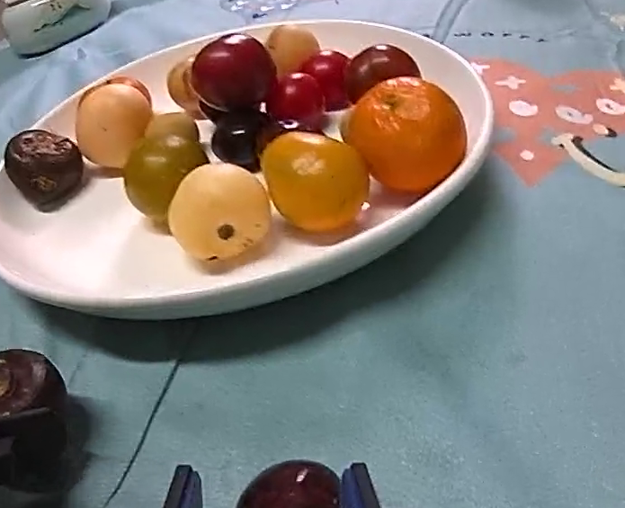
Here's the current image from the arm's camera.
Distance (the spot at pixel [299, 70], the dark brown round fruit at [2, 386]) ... 23 centimeters.
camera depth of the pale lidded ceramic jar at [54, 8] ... 54 centimeters.
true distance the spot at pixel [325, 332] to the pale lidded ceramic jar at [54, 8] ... 56 centimeters.
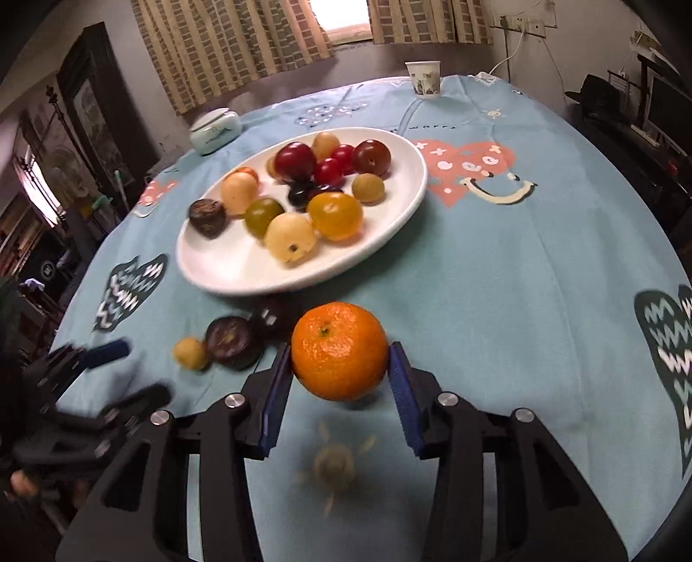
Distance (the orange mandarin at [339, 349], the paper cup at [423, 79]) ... 54 centimeters.
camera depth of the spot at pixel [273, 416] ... 8 centimeters.
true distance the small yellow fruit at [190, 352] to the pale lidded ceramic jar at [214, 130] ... 55 centimeters.
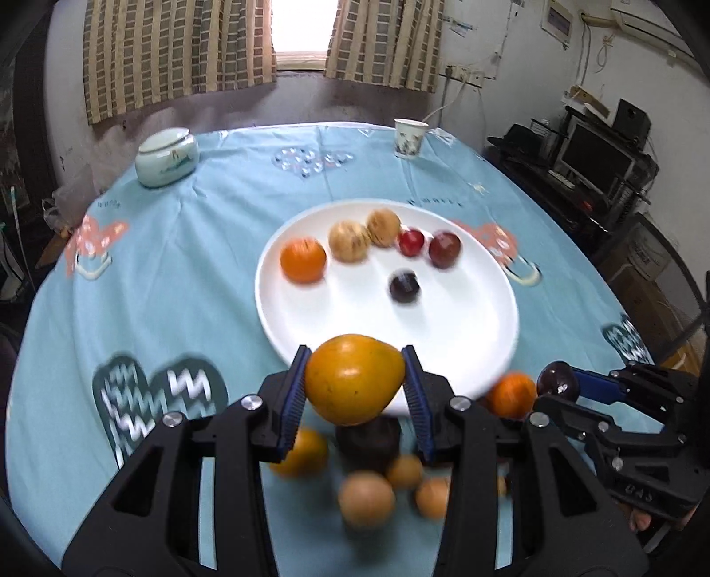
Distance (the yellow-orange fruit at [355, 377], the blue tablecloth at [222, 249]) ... 27 centimeters.
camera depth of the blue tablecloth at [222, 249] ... 30 centimeters.
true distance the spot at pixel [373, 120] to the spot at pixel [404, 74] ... 29 centimeters.
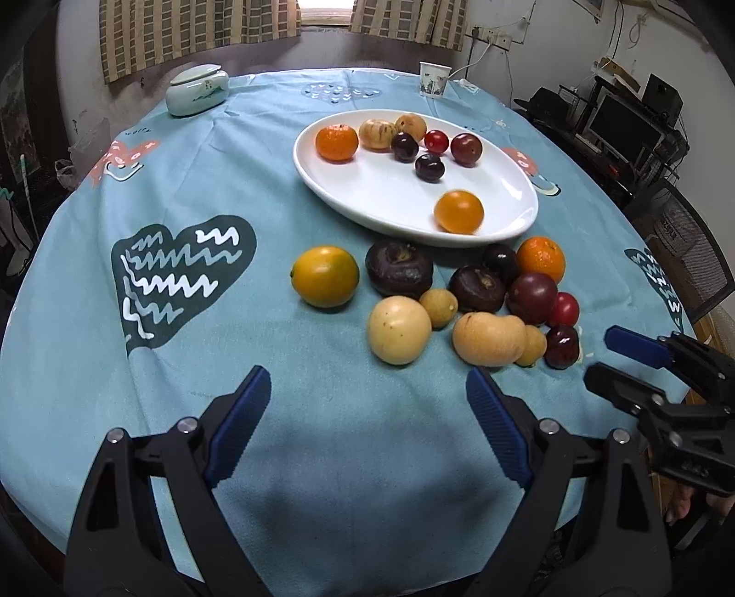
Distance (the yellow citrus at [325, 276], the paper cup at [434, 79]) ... 58 centimeters.
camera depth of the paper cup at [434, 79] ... 48 centimeters.
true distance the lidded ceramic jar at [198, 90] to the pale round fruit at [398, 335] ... 55 centimeters.
